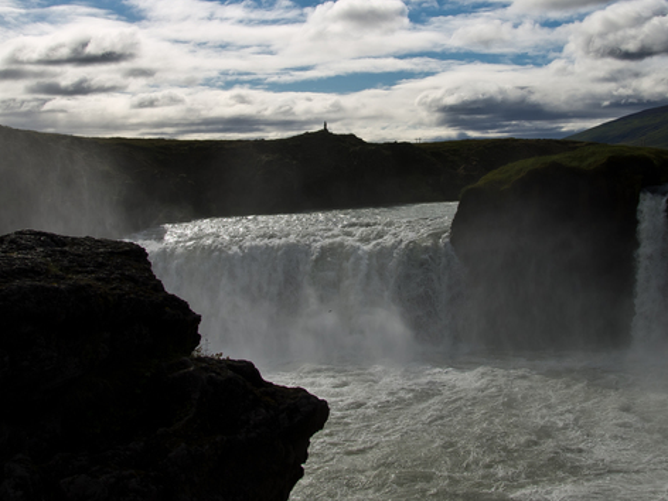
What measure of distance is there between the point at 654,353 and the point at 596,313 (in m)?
2.36

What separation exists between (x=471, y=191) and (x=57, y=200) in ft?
111

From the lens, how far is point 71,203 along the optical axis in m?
52.0

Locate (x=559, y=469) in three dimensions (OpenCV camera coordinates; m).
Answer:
(3.97, 3.81, 13.34)

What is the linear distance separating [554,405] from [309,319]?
36.0 feet

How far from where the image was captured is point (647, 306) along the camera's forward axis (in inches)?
932

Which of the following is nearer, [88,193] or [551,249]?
[551,249]

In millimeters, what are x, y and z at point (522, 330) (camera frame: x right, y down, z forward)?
(6453, 2699, 25564)

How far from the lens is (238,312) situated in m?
27.7

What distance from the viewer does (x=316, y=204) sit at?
61312 millimetres

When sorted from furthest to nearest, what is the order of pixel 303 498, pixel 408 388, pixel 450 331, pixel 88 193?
pixel 88 193 → pixel 450 331 → pixel 408 388 → pixel 303 498

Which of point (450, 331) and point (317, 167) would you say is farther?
point (317, 167)

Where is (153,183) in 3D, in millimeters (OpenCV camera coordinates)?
(-13693, -5211, 57961)

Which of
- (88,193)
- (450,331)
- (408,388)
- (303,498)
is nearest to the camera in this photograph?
(303,498)

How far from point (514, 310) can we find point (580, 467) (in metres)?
12.7

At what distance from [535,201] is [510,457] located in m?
13.7

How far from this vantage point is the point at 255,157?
63296 mm

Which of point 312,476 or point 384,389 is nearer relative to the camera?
point 312,476

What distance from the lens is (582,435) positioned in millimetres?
15197

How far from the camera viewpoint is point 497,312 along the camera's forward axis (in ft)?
85.0

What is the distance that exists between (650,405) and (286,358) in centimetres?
1202

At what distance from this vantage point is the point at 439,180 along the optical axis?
2515 inches

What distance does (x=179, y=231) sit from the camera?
119ft
